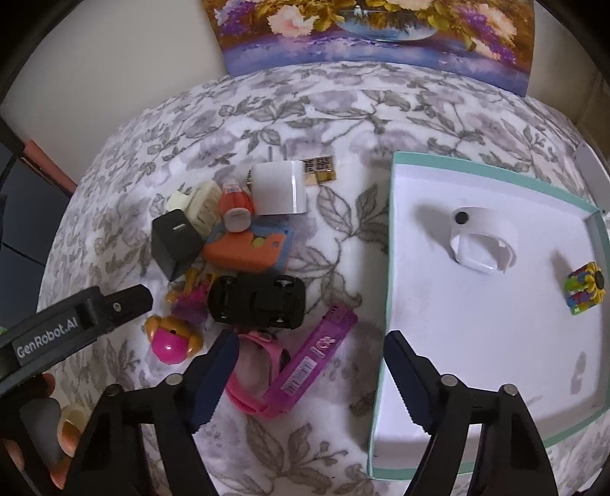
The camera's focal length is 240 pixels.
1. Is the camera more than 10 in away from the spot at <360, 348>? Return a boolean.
false
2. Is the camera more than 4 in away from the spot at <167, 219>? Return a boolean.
true
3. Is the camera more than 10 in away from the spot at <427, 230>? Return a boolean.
false
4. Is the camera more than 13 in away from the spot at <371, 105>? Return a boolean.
false
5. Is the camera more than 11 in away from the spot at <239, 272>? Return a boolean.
false
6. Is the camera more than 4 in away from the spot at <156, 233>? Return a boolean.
true
